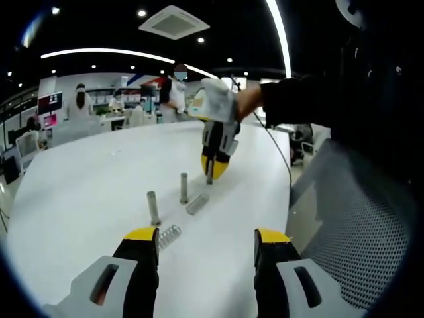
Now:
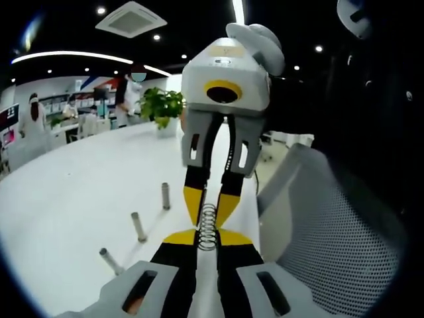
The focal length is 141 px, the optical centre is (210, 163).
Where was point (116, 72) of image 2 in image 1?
[162, 72]
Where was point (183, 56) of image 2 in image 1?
[229, 60]
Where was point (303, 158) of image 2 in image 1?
[332, 152]
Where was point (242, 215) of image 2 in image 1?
[275, 200]
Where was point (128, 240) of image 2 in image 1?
[171, 202]
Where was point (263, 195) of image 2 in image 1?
[296, 188]
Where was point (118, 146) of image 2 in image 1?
[167, 136]
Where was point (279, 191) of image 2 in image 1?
[310, 183]
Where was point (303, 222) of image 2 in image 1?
[326, 207]
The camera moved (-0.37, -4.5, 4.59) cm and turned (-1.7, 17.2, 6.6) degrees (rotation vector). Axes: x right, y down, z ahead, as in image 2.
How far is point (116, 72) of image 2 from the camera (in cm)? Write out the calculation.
Match in image 1: (162, 72)
Lens distortion: too large to triangulate
Depth by eye ~ 322.7 cm
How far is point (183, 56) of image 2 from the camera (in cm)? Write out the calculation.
Match in image 1: (229, 60)
Lens distortion: too large to triangulate
Depth by eye ~ 337.5 cm
